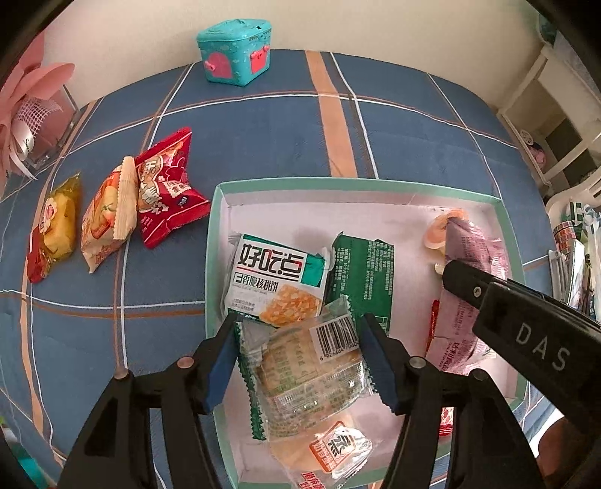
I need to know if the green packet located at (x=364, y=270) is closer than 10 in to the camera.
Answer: Yes.
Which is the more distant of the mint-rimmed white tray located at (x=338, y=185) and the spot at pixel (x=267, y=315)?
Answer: The mint-rimmed white tray located at (x=338, y=185).
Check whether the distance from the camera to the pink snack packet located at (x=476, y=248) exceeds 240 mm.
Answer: No.
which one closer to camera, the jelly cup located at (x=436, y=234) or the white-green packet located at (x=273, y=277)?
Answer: The white-green packet.
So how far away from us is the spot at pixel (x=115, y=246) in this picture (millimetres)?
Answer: About 150 mm.
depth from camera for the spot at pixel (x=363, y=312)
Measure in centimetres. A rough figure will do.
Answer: About 14 cm.
